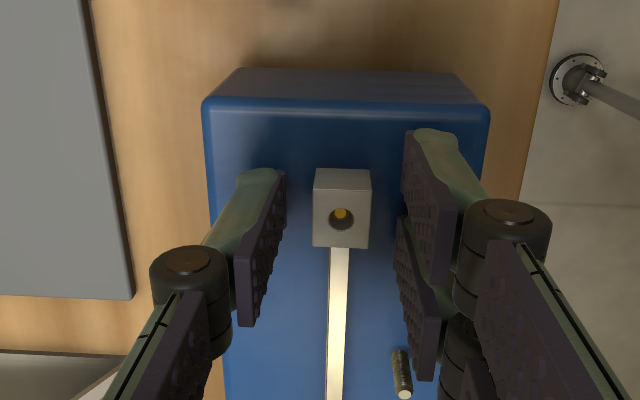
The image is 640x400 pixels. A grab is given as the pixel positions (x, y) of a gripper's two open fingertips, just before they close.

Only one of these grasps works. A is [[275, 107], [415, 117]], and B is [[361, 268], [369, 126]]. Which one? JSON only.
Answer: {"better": "B", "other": "misses"}

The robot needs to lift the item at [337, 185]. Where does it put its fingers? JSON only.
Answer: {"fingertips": [[277, 198], [406, 203]]}

